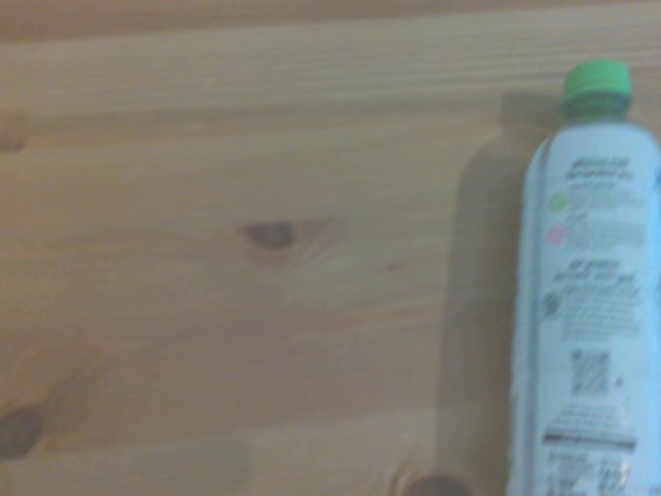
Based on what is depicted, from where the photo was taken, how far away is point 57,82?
0.329m

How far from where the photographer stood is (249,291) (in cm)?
30.5

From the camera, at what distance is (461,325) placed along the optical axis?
305mm

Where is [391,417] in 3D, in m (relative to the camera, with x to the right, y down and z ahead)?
(0.028, 0.078, 0.292)

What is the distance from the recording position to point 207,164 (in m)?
0.321

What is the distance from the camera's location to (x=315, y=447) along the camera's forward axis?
0.945 ft

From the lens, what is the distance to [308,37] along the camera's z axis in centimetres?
34.2

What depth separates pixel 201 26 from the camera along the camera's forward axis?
0.342 m

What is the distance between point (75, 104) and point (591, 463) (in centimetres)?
28.7

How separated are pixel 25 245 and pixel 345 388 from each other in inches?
6.54

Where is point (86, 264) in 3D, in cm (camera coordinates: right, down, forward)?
(-11.6, 0.8, 30.5)

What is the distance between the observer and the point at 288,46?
13.41 inches

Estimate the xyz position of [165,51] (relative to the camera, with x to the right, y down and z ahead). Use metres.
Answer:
(-0.086, -0.103, 0.337)

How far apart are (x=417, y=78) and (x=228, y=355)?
0.173m

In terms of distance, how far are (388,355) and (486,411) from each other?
5.1 cm

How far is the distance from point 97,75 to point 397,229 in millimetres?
173

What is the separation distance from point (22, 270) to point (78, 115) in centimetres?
8.3

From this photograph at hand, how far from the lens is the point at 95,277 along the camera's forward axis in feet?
0.996
